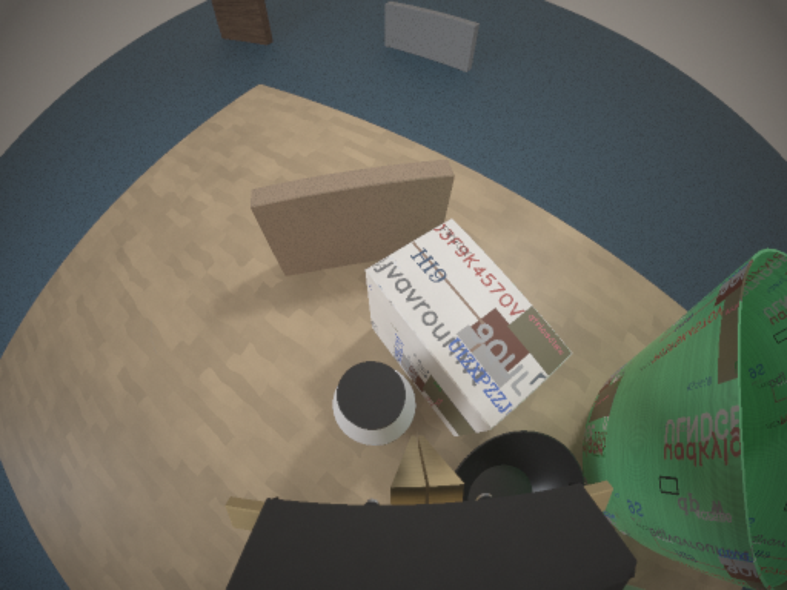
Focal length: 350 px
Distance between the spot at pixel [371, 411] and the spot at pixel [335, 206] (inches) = 5.6
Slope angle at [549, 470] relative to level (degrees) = 53
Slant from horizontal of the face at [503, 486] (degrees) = 0
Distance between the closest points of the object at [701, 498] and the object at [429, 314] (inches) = 2.3
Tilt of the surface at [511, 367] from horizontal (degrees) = 0
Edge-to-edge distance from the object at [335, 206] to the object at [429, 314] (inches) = 1.3
